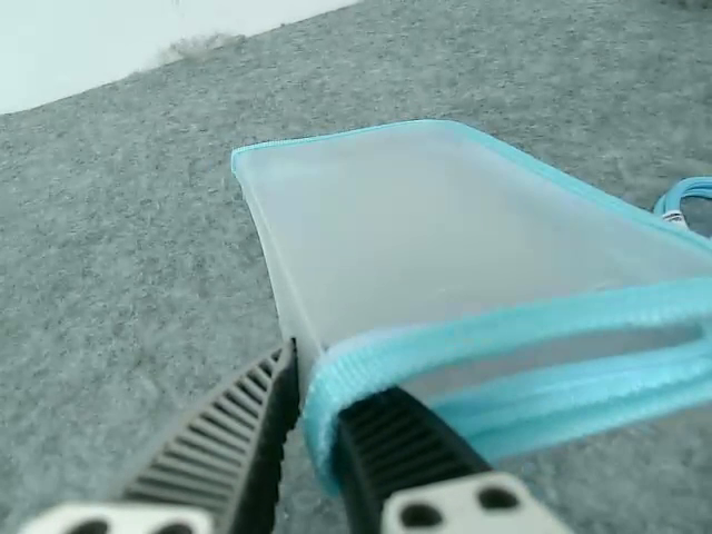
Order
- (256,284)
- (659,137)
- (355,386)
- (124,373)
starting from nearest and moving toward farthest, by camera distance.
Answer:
(355,386), (124,373), (256,284), (659,137)

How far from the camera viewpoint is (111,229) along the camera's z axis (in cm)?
28.5

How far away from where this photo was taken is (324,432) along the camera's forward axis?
10.3 cm

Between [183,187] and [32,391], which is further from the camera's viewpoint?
[183,187]

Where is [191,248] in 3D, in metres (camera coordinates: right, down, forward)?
(-0.086, -0.011, 0.267)

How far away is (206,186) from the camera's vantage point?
299 mm

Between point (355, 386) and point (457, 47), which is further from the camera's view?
point (457, 47)

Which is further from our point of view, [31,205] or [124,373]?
[31,205]

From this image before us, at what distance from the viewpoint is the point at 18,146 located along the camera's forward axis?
0.353 m

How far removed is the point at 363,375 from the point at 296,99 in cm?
28.2

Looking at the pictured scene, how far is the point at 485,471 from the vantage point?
8.2 centimetres

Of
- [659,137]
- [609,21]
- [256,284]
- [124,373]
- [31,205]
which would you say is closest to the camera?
[124,373]

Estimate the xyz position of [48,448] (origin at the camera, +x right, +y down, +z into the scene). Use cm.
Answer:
(-12.5, 7.3, 20.5)

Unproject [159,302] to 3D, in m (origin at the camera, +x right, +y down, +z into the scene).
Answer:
(-0.095, 0.016, 0.246)

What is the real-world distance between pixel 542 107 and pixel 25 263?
31.0 cm

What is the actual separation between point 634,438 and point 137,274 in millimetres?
234

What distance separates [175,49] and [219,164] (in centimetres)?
15.2

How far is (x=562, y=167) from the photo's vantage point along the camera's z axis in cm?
26.9

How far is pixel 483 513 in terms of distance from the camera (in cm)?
7.3

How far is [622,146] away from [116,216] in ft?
0.939

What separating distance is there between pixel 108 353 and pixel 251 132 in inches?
6.54

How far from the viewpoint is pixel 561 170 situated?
0.268m

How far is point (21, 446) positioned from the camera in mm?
207
